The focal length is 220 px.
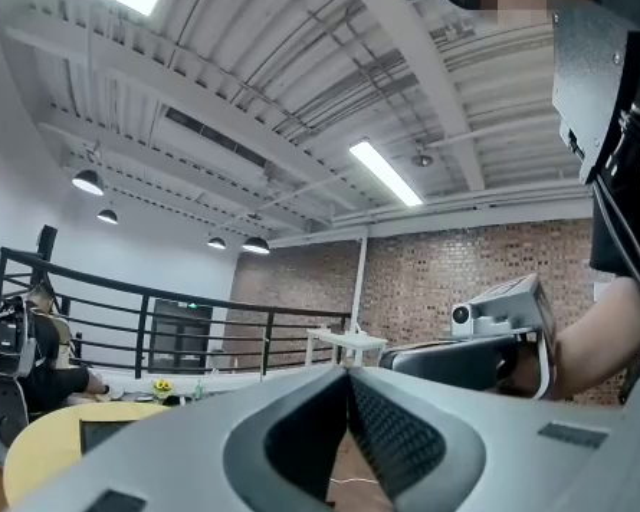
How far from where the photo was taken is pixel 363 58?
6.868ft

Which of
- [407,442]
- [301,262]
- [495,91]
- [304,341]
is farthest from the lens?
[301,262]

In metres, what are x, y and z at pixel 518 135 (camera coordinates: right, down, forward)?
(3.037, -1.919, 2.293)

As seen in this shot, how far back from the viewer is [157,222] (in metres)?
5.637

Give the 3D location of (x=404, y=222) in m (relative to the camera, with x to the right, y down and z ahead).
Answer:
(2.041, -0.828, 4.949)

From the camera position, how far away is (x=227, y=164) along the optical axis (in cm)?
415.8

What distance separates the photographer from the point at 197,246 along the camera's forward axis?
6.505 meters

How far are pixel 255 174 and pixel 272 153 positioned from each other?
0.986 meters

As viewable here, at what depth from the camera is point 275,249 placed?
8.029 meters

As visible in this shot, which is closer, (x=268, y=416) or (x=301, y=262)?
(x=268, y=416)

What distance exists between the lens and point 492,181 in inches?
136.32

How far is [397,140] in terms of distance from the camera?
3.312 metres

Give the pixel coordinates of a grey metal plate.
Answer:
(606,78)

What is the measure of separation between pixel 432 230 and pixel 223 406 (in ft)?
16.763

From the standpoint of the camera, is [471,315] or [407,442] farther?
[471,315]

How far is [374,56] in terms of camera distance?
203.6 centimetres

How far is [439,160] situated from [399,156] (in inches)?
29.34

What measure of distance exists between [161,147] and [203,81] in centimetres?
200.7
